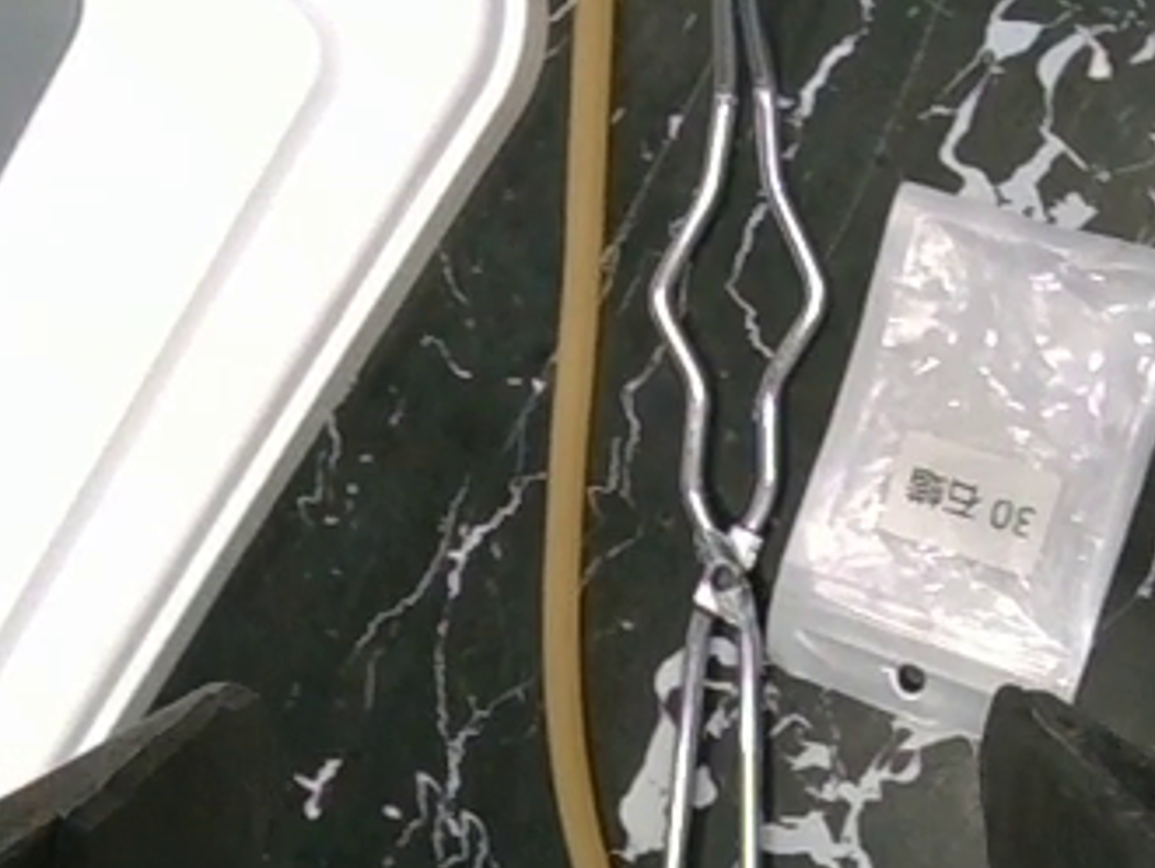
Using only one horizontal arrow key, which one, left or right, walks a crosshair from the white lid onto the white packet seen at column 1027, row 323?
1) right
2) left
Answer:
1
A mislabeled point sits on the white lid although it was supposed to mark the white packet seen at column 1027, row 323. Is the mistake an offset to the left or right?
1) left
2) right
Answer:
1
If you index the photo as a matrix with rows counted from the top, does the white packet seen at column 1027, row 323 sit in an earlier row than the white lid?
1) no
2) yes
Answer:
1
